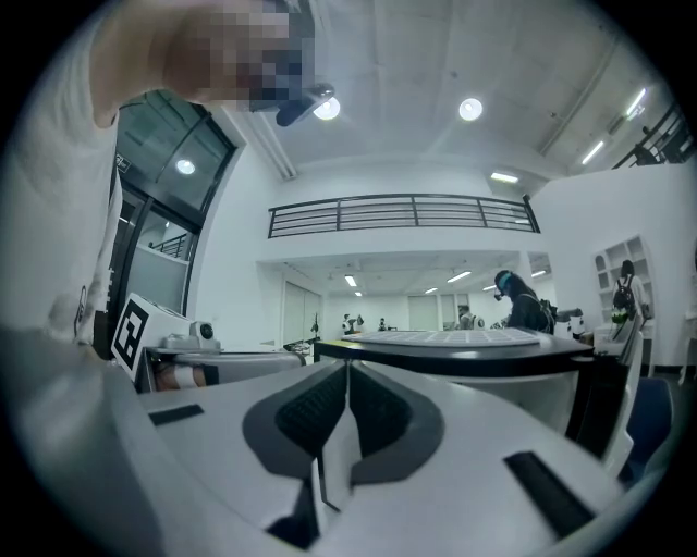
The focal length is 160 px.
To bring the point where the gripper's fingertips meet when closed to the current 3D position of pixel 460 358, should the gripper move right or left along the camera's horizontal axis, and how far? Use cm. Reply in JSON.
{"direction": "right", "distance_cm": 13.6}

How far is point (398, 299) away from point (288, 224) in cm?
526.6

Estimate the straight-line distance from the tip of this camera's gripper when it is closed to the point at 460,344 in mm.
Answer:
216

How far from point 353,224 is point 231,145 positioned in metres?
3.203

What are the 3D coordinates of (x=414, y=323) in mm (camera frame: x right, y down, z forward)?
(2674, 1852, 6539)

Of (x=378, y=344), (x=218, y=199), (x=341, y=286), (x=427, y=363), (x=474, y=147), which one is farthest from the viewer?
(x=341, y=286)

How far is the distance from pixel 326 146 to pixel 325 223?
2014 millimetres

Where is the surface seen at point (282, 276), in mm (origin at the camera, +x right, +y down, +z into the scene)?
(-1824, -81, 4171)

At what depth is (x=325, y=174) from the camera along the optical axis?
12.057ft

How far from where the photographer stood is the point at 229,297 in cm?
239.1

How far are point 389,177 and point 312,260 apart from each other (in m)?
2.628

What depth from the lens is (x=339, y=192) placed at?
11.338 feet

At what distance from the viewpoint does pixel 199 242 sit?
1.976 meters

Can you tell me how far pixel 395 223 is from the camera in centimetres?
311.5

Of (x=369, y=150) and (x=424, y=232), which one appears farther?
(x=369, y=150)

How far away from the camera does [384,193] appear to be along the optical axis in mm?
3308

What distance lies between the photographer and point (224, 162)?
2.349 metres

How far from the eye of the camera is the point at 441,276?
4914mm

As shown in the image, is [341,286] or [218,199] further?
[341,286]

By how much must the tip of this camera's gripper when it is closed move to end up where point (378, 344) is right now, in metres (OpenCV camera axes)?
(0.058, 0.066, 0.182)

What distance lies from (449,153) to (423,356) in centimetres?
514.8

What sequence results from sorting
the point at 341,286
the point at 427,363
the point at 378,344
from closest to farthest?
the point at 427,363, the point at 378,344, the point at 341,286

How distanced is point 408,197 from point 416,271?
197.4 cm

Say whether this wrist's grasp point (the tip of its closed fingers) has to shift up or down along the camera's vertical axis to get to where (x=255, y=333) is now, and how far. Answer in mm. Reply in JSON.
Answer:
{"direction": "down", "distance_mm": 1041}

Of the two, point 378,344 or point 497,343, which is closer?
point 497,343

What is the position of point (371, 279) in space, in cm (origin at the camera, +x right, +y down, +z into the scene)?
(69.2, -2.8, 538.7)

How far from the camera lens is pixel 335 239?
9.663 feet
